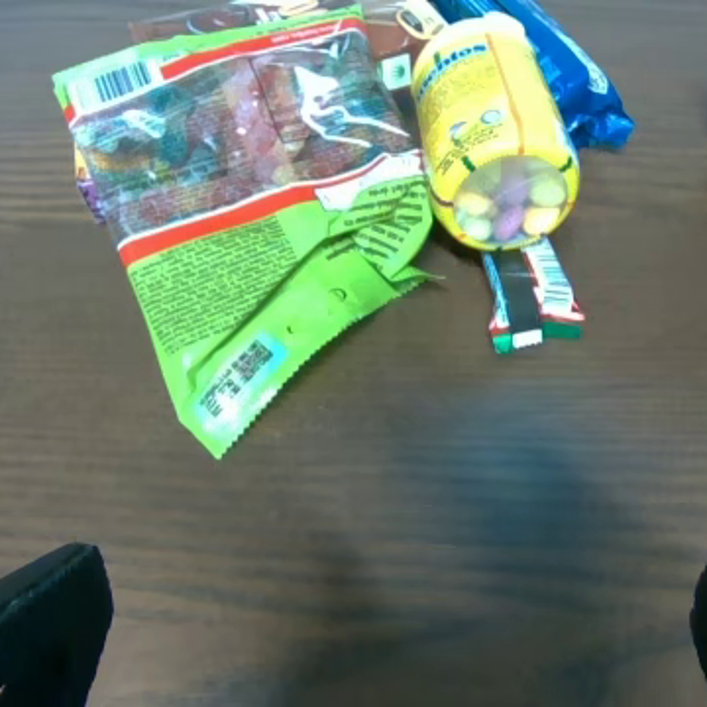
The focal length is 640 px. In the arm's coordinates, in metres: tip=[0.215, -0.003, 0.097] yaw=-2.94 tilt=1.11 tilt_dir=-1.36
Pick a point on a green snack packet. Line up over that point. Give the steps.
Green snack packet: at (254, 156)
Going straight down, the gripper lands at: (392, 705)
Error right in the picture ≈ -0.058 m
Error up in the picture ≈ 0.189 m
Picture right, in the arm's axes = (cos(yaw), sin(yaw)) = (cos(-2.94), sin(-2.94)) = (-0.980, -0.200)
Picture up, in the arm's axes = (-sin(yaw), cos(yaw)) = (0.200, -0.980)
Move = error right · picture right + error up · picture up = -0.058 · (-0.980, -0.200) + 0.189 · (0.200, -0.980) = (0.095, -0.174) m
Target = tip + move = (0.215, -0.003) + (0.095, -0.174) = (0.310, -0.177) m
Length of the move = √(0.095² + (-0.174)²) = 0.198 m
Lined up before moving (within 0.02 m)? 0.198 ≥ 0.02, so no
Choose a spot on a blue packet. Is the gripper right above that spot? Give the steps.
Blue packet: at (584, 91)
Going straight down, the gripper lands at: (392, 705)
Error right in the picture ≈ 0.089 m
Error up in the picture ≈ 0.256 m
Picture right, in the arm's axes = (cos(yaw), sin(yaw)) = (cos(-2.94), sin(-2.94)) = (-0.980, -0.200)
Picture up, in the arm's axes = (-sin(yaw), cos(yaw)) = (0.200, -0.980)
Move = error right · picture right + error up · picture up = 0.089 · (-0.980, -0.200) + 0.256 · (0.200, -0.980) = (-0.036, -0.269) m
Target = tip + move = (0.215, -0.003) + (-0.036, -0.269) = (0.179, -0.272) m
Length of the move = √((-0.036)² + (-0.269)²) = 0.271 m
Lined up (within 0.02 m)? 0.271 ≥ 0.02, so no
